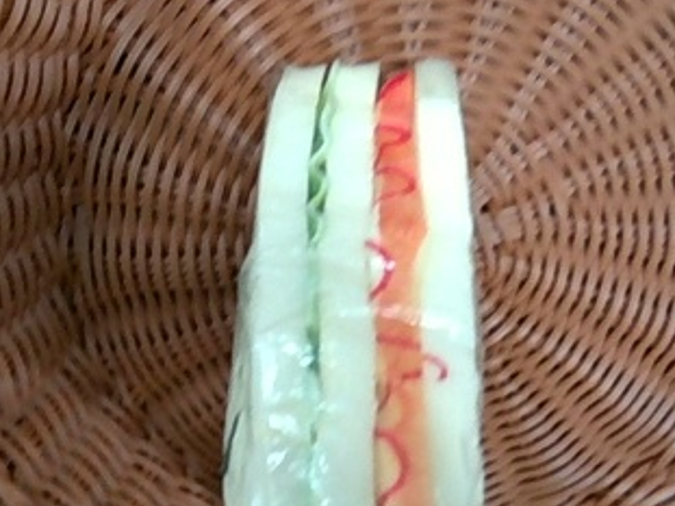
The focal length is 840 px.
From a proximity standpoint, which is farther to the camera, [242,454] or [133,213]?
[133,213]

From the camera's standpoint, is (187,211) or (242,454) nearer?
(242,454)

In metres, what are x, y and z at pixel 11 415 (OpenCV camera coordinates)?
(-0.093, 0.046, 0.232)

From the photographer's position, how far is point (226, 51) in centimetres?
24.3

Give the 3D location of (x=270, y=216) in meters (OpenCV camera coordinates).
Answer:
(-0.017, -0.009, 0.205)

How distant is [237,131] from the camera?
0.809 ft

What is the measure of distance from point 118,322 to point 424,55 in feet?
0.400

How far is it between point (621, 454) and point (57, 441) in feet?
0.596

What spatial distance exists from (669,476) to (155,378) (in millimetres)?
170

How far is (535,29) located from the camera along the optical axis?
24.9cm

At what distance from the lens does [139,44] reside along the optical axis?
243 mm

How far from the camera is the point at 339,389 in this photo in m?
0.178

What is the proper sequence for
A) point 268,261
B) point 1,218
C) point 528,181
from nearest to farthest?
point 268,261
point 1,218
point 528,181

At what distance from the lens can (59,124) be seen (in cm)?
24.7

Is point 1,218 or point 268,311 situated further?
point 1,218

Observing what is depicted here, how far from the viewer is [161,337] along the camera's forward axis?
26.0cm

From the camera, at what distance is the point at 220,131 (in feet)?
0.810

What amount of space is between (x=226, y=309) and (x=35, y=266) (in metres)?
0.059

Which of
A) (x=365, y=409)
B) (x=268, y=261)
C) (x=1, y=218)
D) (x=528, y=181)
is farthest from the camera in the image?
(x=528, y=181)

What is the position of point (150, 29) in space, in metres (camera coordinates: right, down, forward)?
(-0.053, -0.063, 0.242)

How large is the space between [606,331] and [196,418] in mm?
132

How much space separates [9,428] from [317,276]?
105 mm

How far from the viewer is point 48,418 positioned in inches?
9.55
